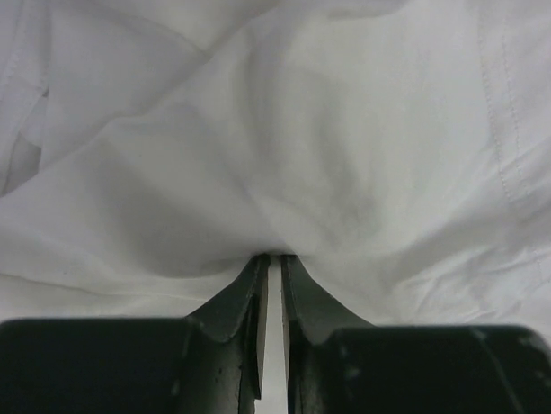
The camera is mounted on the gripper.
camera to the spot at (359, 88) distance pls
In inches, please.
~4.3 inches
Find the depth of the spot at (187, 295). In inches, please.
~5.8 inches
I'd like the distance from the camera to the spot at (133, 125). In inches, please.
~4.3 inches
What's the depth of the spot at (144, 157) in this frame (inches)?
~4.5 inches
Between the spot at (249, 343) and the spot at (528, 40), what's closest to the camera?
the spot at (249, 343)
Roughly how far is the spot at (187, 295) from the spot at (528, 40) in the actual scene (inches)?
~5.9 inches
